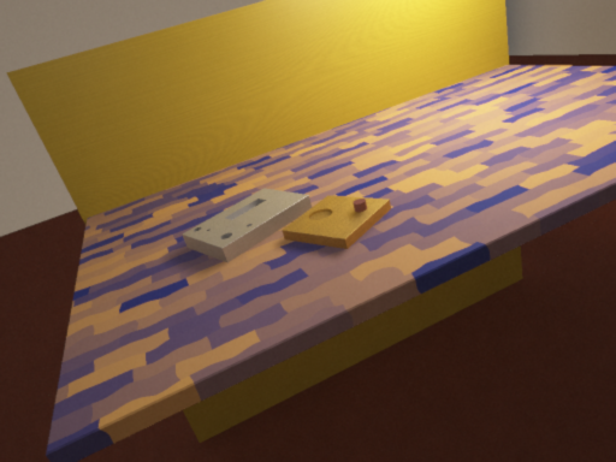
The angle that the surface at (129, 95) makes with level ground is 90 deg.
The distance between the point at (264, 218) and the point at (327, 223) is 132 millimetres.
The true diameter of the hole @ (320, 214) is 45 millimetres.
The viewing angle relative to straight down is 65 deg.
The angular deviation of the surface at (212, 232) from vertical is 90 deg.
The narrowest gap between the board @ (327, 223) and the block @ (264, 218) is 28 millimetres.
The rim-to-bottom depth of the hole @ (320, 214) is 5 millimetres.
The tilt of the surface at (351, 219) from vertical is 90 deg.
